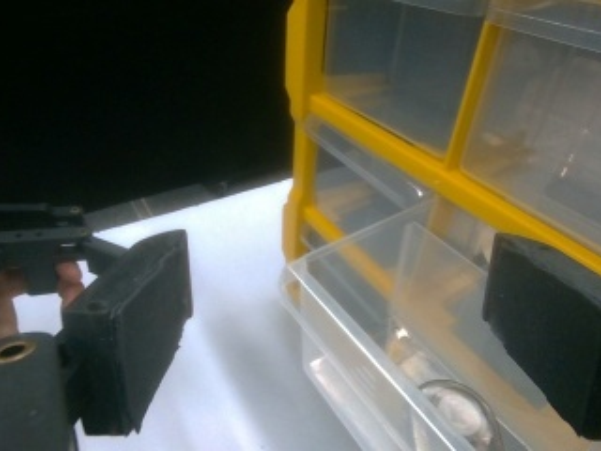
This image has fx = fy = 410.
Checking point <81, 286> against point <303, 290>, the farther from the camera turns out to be point <81, 286>.
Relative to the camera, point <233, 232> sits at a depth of 0.498 m.
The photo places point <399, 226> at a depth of 0.209 m.
